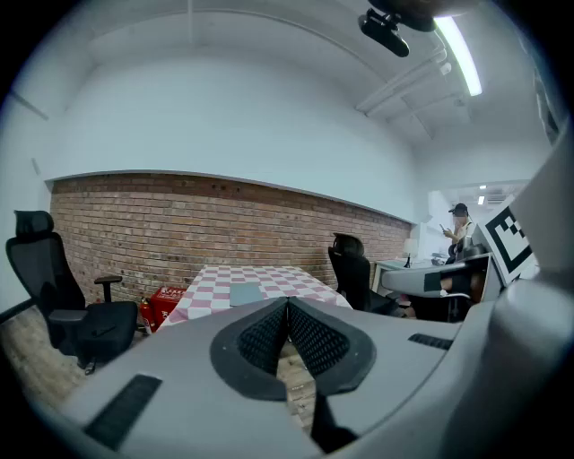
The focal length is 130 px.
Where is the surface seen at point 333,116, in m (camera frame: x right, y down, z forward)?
(0.526, -1.277, 1.191)

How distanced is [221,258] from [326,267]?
1018 mm

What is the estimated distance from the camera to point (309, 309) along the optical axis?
0.272ft

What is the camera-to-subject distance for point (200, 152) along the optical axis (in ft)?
2.61

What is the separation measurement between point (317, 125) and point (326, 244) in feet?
3.98

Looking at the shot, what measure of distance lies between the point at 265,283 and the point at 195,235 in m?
0.66

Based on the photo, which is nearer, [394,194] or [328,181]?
[328,181]

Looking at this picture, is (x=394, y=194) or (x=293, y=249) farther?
(x=394, y=194)

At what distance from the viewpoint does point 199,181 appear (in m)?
0.92

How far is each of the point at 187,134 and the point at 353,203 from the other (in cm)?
162.0

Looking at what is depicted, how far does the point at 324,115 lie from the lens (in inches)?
45.25

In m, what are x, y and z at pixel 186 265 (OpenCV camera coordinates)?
(-0.780, 0.273, 0.907)

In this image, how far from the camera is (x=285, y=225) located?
118.8 cm

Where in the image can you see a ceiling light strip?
(459, 56)

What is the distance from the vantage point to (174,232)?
87.2 cm

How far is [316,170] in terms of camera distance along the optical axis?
1130 mm

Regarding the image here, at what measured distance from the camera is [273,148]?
98.6 centimetres

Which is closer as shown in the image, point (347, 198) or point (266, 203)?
point (266, 203)
